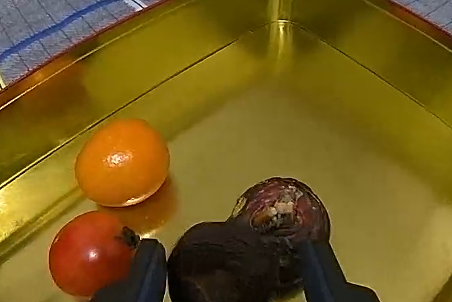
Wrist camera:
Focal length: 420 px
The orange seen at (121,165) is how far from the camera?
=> ~15.3 cm
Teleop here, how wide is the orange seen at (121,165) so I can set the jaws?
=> ~3.8 cm
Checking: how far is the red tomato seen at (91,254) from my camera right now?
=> ~13.2 cm
